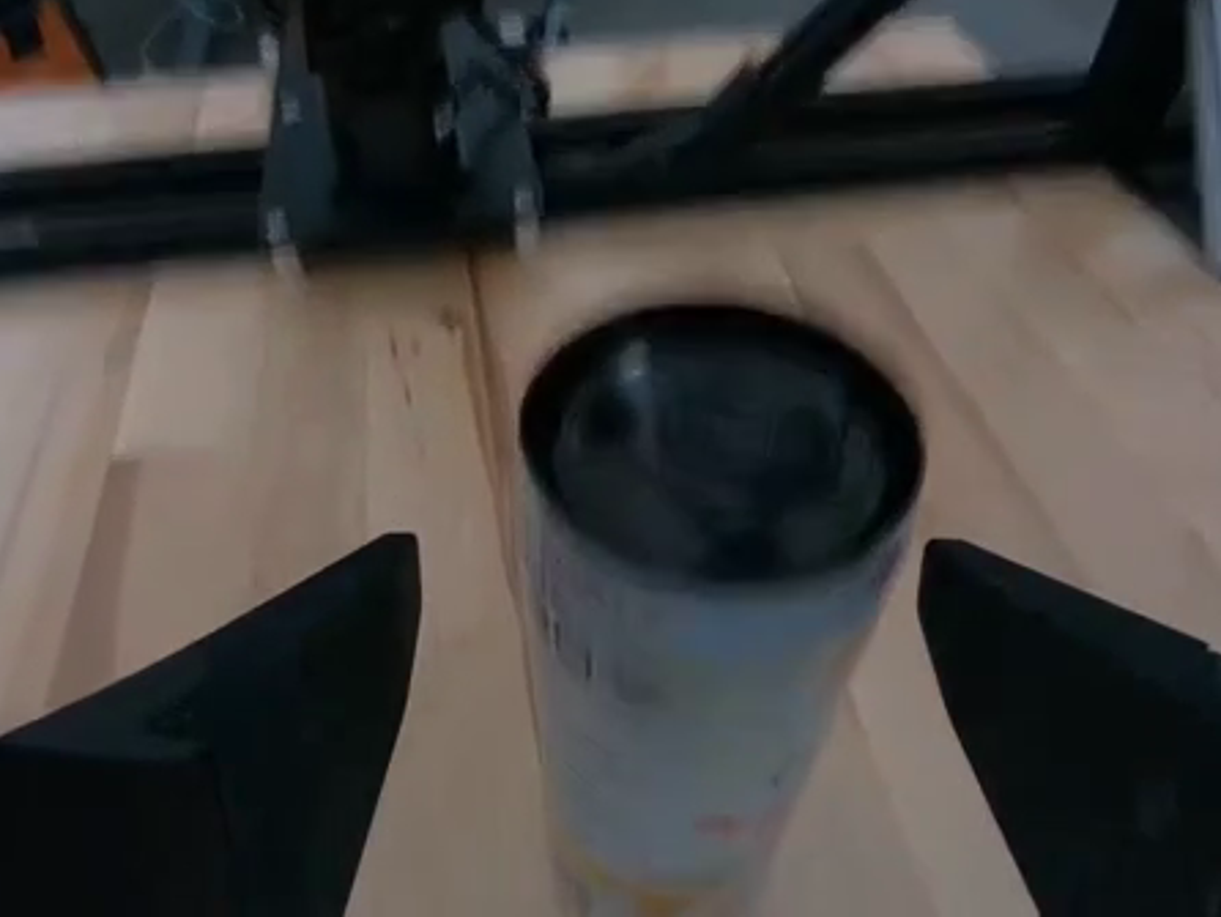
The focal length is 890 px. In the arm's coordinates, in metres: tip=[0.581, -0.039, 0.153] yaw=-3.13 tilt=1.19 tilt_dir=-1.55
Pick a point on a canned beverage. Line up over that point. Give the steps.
Canned beverage: at (707, 589)
Where the gripper would land: (695, 587)
Gap right in the picture ≈ 0.001 m
Gap up in the picture ≈ -0.003 m
Picture right, in the arm's axes = (cos(yaw), sin(yaw)) = (cos(-3.13), sin(-3.13)) = (-1.000, -0.012)
Picture up, in the arm's axes = (-sin(yaw), cos(yaw)) = (0.012, -1.000)
Move = gap right × picture right + gap up × picture up = 0.001 × (-1.000, -0.012) + (-0.003) × (0.012, -1.000) = (-0.001, 0.003) m
Goal = tip + move = (0.581, -0.039) + (-0.001, 0.003) = (0.580, -0.036) m
Distance to move = √((-0.001)² + 0.003²) = 0.003 m
Lined up before the move (within 0.02 m)? 0.003 < 0.02, so yes
